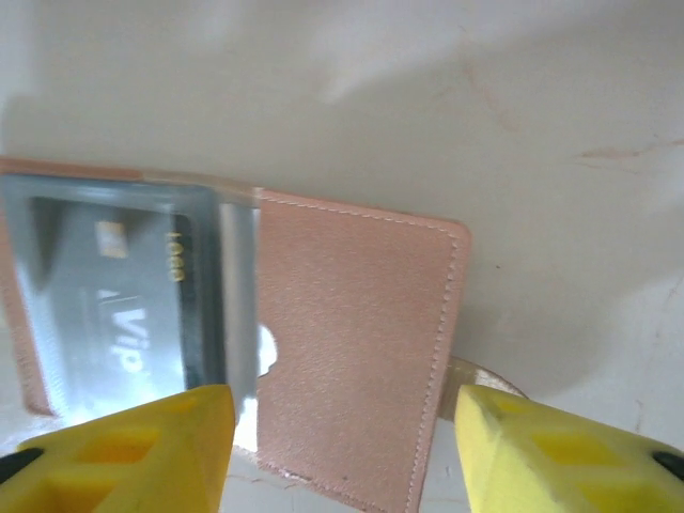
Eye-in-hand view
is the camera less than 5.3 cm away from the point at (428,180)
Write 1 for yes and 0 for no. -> 0
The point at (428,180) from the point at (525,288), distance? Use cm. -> 4.3 cm
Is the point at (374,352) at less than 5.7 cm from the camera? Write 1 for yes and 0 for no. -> 0
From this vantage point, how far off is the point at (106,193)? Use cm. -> 12.0 cm
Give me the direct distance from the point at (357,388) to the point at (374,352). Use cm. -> 1.4 cm
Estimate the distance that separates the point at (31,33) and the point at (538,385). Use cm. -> 18.4 cm
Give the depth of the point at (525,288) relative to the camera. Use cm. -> 12.2 cm
